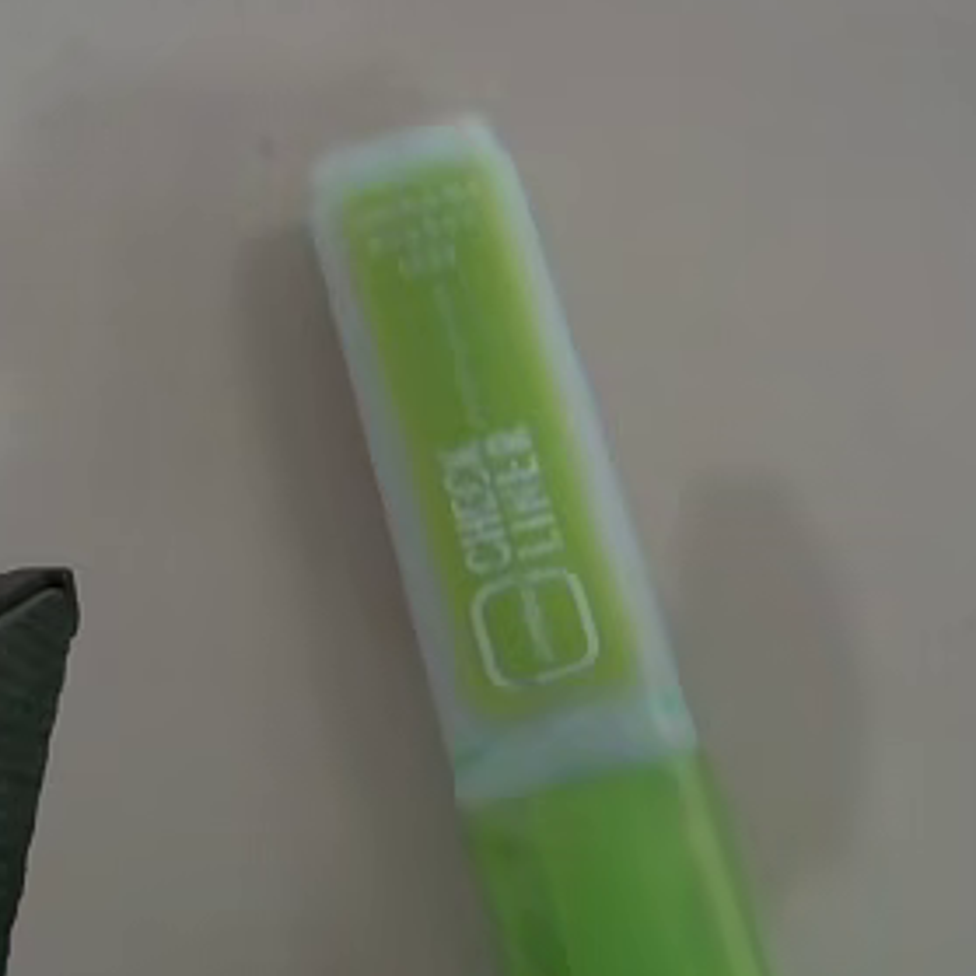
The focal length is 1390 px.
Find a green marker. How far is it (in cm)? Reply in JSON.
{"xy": [543, 767], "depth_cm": 12.4}
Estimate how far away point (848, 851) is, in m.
0.123
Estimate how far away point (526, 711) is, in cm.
12.6
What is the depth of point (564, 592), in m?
0.130
